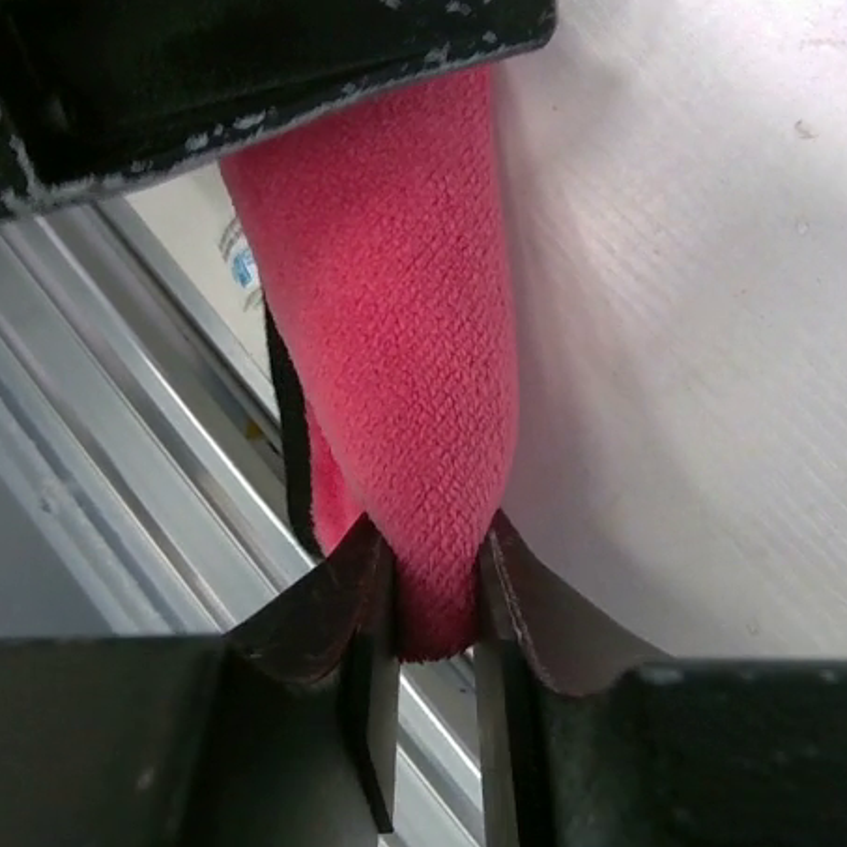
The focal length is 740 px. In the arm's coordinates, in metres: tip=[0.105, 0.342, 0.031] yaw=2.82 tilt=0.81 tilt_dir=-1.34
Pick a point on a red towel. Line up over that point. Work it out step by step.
Red towel: pixel (393, 341)
Going straight down, the gripper lands at: (483, 488)
Gap right in the image ~ 0.002 m
Gap up in the image ~ 0.038 m
Image right, in the arm's axes = (cos(yaw), sin(yaw)) = (cos(2.82), sin(2.82)) = (-0.949, 0.316)
Image up, in the arm's axes = (-sin(yaw), cos(yaw)) = (-0.316, -0.949)
Move = gap right * image right + gap up * image up = 0.002 * (-0.949, 0.316) + 0.038 * (-0.316, -0.949) = (-0.014, -0.035) m
New position = tip + move = (0.105, 0.342) + (-0.014, -0.035) = (0.091, 0.307) m
Length of the move = sqrt((-0.014)**2 + (-0.035)**2) = 0.038 m
Already lined up (within 0.02 m)? 0.038 >= 0.02, so no
